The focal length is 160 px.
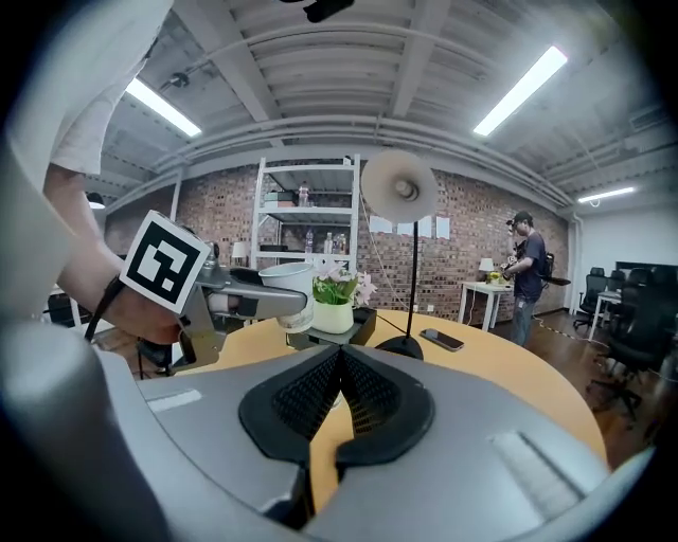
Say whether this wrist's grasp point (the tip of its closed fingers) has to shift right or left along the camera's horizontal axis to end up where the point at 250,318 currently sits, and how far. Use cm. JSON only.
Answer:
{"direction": "left", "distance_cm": 8.6}

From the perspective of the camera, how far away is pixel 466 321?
1.945m

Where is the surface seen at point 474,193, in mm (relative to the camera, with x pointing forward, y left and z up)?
(1840, -1973, 1117)

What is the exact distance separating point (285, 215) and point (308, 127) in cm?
118.2

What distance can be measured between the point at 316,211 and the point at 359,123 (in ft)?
4.379

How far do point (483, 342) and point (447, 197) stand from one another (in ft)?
7.031

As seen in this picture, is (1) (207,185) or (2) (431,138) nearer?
(2) (431,138)

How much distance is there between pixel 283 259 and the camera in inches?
78.61

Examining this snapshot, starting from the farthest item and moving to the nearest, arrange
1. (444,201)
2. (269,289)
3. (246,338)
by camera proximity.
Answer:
(444,201) → (246,338) → (269,289)

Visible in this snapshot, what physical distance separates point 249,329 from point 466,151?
110.35 inches

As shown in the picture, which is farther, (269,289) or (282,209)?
(282,209)

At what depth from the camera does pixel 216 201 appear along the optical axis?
1995 mm

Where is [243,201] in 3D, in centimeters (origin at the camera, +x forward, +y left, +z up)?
(198.1, 141.8, 95.6)

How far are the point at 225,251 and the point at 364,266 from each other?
202.5cm

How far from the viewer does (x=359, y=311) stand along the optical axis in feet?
1.803

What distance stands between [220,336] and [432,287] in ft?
7.426

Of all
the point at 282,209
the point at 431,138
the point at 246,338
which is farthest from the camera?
the point at 431,138

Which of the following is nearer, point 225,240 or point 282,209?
point 282,209

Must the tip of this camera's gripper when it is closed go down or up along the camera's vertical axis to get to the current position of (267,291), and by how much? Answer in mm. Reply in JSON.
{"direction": "up", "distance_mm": 29}

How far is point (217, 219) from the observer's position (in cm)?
201.1

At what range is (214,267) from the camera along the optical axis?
14.3cm

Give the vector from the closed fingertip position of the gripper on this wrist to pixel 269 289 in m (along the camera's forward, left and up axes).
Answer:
(0.054, 0.070, 0.030)

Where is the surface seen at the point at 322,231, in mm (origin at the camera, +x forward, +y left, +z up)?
(1972, 242, 465)

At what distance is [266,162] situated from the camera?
193.9 centimetres

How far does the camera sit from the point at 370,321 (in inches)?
18.87

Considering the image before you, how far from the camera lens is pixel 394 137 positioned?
1.609 metres

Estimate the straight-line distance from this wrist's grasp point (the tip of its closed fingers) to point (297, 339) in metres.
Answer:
0.348
